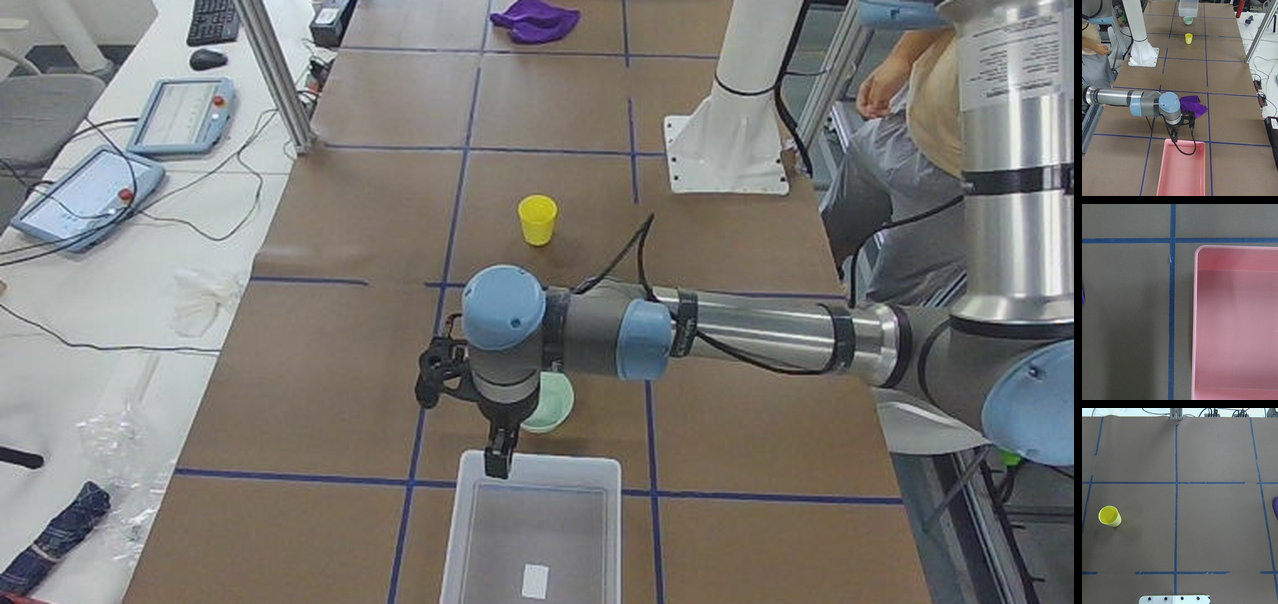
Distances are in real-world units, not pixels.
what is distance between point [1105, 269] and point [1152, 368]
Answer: 211 millimeters
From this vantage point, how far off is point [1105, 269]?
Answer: 368 millimeters
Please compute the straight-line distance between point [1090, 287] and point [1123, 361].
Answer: 159 millimeters
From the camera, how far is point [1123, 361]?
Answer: 357 millimeters
